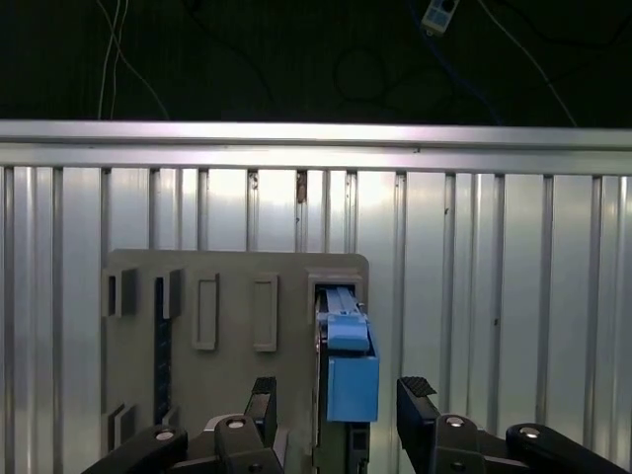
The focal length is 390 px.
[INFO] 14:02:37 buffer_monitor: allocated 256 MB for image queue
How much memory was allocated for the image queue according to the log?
The log says 256 MB was allocated.
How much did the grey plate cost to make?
The photo can't tell.
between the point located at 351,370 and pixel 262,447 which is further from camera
point located at 351,370
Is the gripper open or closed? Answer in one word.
Open
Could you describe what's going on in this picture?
Two black gripper fingers reach in from the bottom edge, over a ridged, silvery metal surface. A grey plate with raised slots lies on that surface, and a bright blue piece sits in one of its slots. The area beyond the metal edge is dark, with a few loose cables visible.
